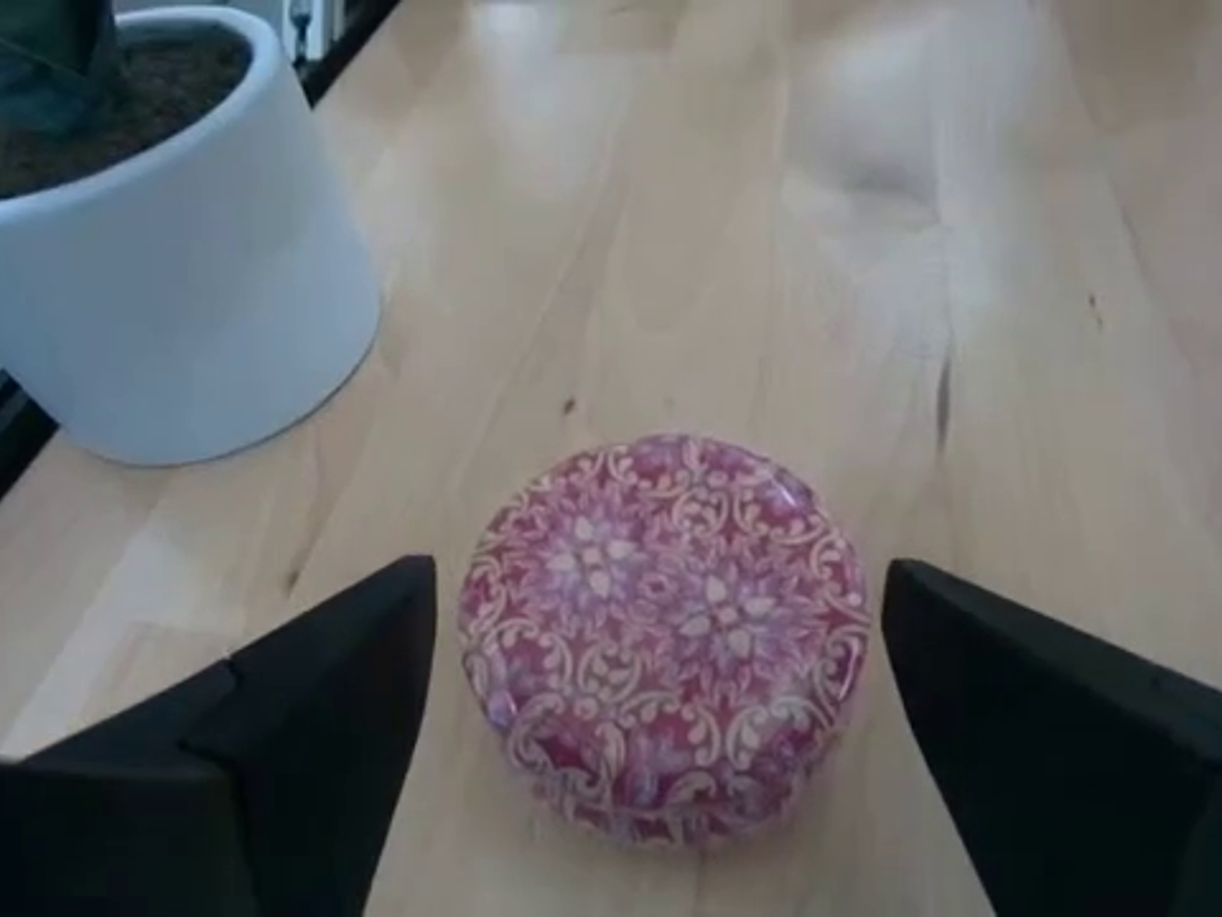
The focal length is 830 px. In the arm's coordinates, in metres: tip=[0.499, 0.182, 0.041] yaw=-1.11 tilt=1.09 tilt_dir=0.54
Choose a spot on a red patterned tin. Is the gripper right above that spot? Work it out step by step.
Red patterned tin: pixel (665, 627)
Spot straight below the gripper: (671, 599)
Offset right in the image ≈ -0.001 m
Offset up in the image ≈ -0.004 m
Image right, in the arm's axes = (cos(yaw), sin(yaw)) = (cos(-1.11), sin(-1.11)) = (0.445, -0.896)
Image up, in the arm's axes = (-sin(yaw), cos(yaw)) = (0.896, 0.445)
Move = offset right · image right + offset up · image up = -0.001 · (0.445, -0.896) + (-0.004) · (0.896, 0.445) = (-0.004, -0.001) m
Target = tip + move = (0.499, 0.182) + (-0.004, -0.001) = (0.495, 0.181) m
Distance to move = √((-0.004)² + (-0.001)²) = 0.004 m
Lined up (within 0.02 m)? 0.004 < 0.02, so yes
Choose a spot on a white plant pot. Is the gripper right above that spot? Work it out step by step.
White plant pot: pixel (141, 243)
Spot straight below the gripper: (671, 599)
Offset right in the image ≈ -0.101 m
Offset up in the image ≈ 0.084 m
Image right, in the arm's axes = (cos(yaw), sin(yaw)) = (cos(-1.11), sin(-1.11)) = (0.445, -0.896)
Image up, in the arm's axes = (-sin(yaw), cos(yaw)) = (0.896, 0.445)
Move = offset right · image right + offset up · image up = -0.101 · (0.445, -0.896) + 0.084 · (0.896, 0.445) = (0.030, 0.128) m
Target = tip + move = (0.499, 0.182) + (0.030, 0.128) = (0.529, 0.310) m
Distance to move = √(0.030² + 0.128²) = 0.131 m
Lined up (within 0.02 m)? 0.131 ≥ 0.02, so no
